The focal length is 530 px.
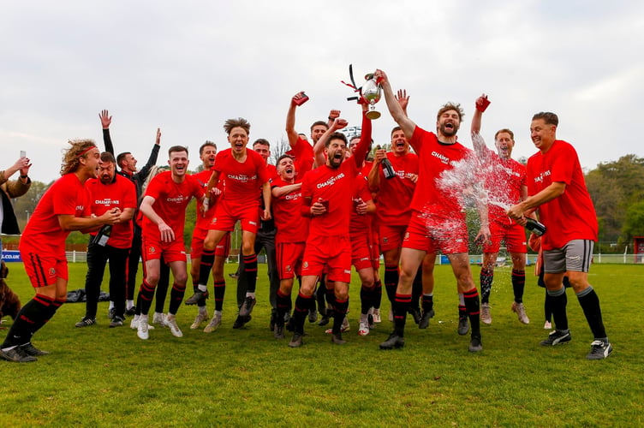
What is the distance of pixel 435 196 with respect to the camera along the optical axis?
20.1ft

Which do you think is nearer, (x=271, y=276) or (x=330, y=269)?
(x=330, y=269)

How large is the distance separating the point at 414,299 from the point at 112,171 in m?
5.03

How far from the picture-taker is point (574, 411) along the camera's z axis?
3.84 meters

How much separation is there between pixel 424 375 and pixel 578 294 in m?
2.26

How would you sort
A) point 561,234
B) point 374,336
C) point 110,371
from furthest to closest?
1. point 374,336
2. point 561,234
3. point 110,371

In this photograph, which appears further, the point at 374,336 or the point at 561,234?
the point at 374,336

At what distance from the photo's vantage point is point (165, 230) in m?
6.70

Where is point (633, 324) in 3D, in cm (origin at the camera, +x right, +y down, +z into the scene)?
(471, 168, 803)

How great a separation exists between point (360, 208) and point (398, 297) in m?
1.38

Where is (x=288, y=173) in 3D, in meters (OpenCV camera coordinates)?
(-0.50, -0.61, 7.91)

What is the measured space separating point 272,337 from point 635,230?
190ft

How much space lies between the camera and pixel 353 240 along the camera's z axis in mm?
7297

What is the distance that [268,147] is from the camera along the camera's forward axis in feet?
29.7

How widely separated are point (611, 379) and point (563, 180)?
2.12m

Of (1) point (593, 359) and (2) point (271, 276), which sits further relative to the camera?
(2) point (271, 276)

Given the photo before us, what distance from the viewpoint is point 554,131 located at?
6316 millimetres

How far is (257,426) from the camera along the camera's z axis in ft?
11.6

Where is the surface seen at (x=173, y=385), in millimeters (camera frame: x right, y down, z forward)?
(-1265, 1462, 4516)

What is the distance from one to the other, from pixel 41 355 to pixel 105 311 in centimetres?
427

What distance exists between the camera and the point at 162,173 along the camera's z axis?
735 cm

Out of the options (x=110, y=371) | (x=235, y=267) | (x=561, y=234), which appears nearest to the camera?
(x=110, y=371)

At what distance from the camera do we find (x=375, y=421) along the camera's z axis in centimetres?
362
